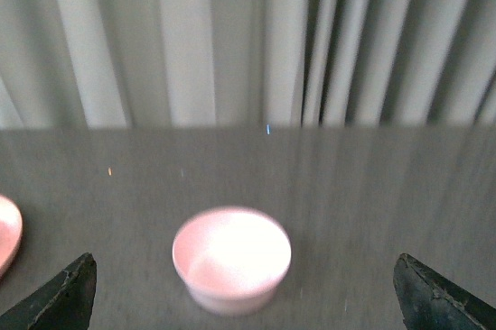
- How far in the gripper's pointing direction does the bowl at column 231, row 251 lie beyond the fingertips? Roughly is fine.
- 10 inches
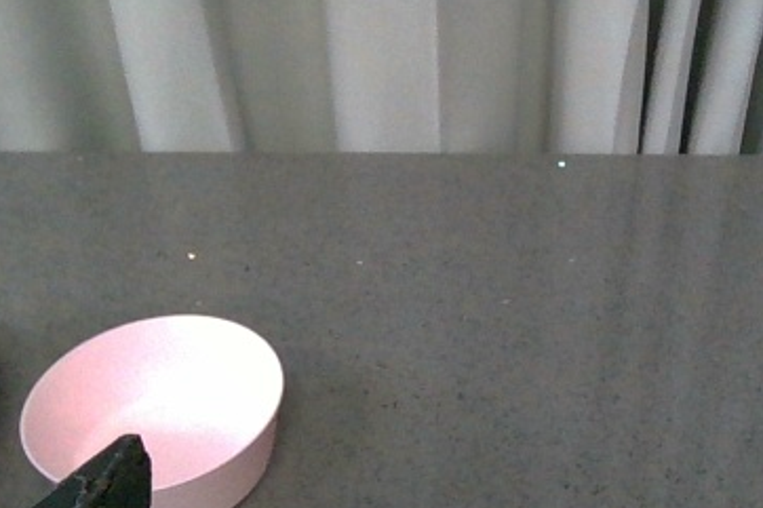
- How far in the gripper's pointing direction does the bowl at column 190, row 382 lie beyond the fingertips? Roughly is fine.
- 11 inches
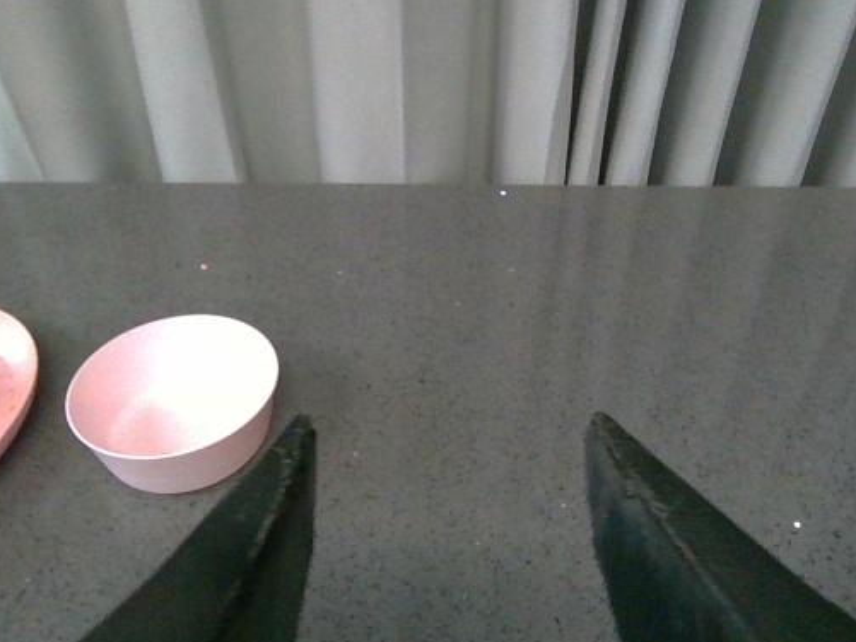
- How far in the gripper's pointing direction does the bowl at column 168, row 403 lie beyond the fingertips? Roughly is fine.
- 10 inches
